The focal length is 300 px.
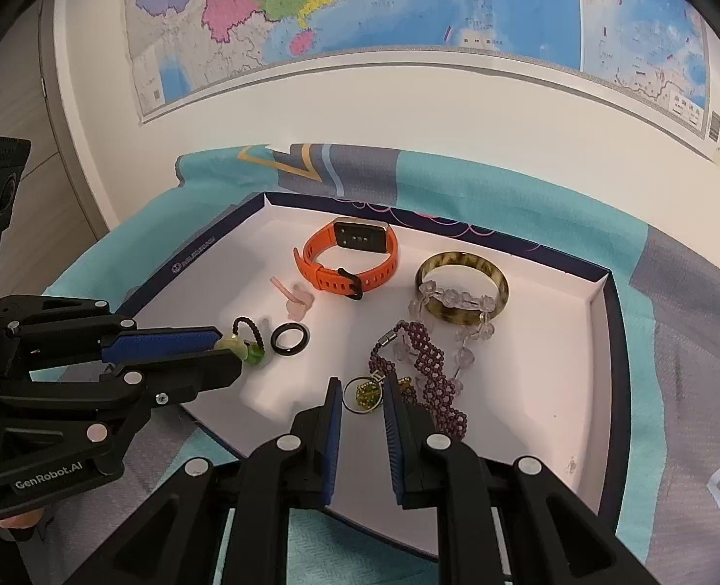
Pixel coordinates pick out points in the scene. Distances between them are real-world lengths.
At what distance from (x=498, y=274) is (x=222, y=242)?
218mm

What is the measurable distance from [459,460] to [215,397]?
0.133m

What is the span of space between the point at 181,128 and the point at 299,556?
2.030ft

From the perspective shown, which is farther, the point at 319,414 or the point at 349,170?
the point at 349,170

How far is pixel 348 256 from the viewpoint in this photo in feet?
0.731

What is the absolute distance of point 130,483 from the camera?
10.4cm

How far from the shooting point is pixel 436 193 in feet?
0.886

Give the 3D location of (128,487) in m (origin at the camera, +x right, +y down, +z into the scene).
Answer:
(-0.130, 0.106, 0.102)

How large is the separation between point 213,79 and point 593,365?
540 mm

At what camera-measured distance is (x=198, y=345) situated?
12.1 centimetres

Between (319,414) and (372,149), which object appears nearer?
(319,414)

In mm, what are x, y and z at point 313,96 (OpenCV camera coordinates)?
(-52, -224, 287)

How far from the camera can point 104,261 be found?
0.281 m

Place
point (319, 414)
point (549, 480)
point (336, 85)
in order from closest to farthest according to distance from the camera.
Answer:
1. point (549, 480)
2. point (319, 414)
3. point (336, 85)

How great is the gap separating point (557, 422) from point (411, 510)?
8.4 cm

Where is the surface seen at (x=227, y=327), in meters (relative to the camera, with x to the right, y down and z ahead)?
(-0.086, 0.022, 0.182)

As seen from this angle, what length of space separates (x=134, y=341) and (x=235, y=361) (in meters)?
0.048

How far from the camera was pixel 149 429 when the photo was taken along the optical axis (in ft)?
0.429

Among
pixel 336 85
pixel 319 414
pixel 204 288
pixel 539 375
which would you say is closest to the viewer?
pixel 319 414

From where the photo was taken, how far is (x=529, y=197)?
0.226 m

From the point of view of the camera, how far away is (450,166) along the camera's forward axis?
255 mm

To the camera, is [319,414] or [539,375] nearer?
[319,414]

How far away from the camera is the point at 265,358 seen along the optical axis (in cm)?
16.2
